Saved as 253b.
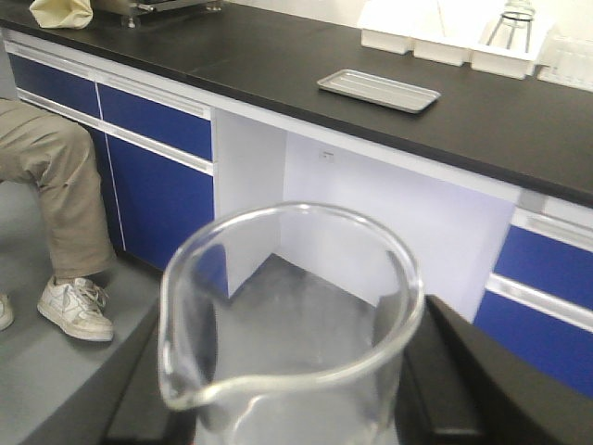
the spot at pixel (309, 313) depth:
5 inches
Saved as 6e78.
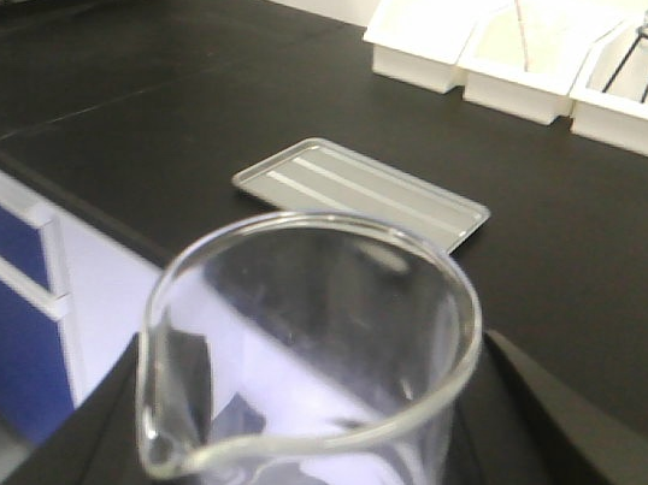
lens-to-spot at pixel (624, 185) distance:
27 inches
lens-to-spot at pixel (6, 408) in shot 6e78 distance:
44 inches
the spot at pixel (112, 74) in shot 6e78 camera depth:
34 inches
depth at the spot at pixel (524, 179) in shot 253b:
29 inches
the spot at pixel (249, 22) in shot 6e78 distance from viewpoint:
44 inches
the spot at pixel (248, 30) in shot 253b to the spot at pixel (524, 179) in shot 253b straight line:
39 inches
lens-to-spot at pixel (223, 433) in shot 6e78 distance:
4 inches
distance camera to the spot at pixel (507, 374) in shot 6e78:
4 inches
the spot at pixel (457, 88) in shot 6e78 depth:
36 inches
